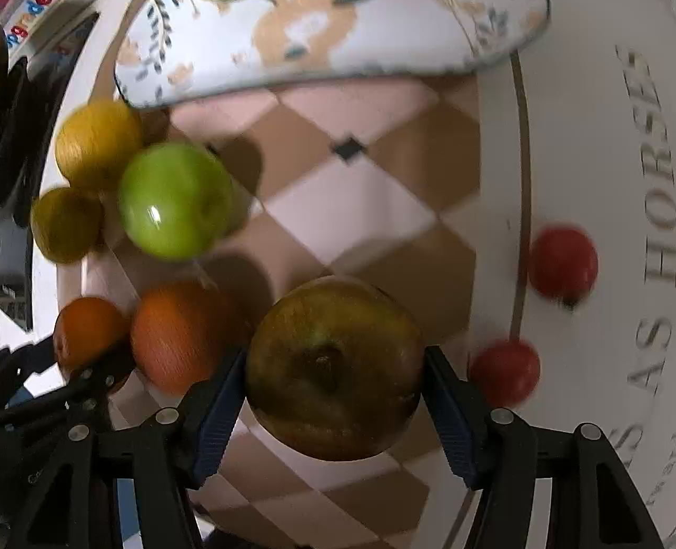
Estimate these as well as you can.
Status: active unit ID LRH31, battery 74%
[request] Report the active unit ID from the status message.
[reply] The active unit ID is LRH31.
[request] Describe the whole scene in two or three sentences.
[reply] A black two-fingered gripper is holding a round, brownish-green object that looks like a fruit. On the left are yellow, green and orange fruit-like items, and on the right are two small red ones on a pale surface with printed lettering. A white item with a floral pattern lies at the top, over a brown and pinkish diamond pattern.
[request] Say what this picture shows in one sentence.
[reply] A black gripper holds a round brownish-green fruit-like object above a diamond-patterned surface with several other fruits around it.
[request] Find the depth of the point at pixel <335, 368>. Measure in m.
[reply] 0.087
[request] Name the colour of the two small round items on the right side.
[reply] They are red.
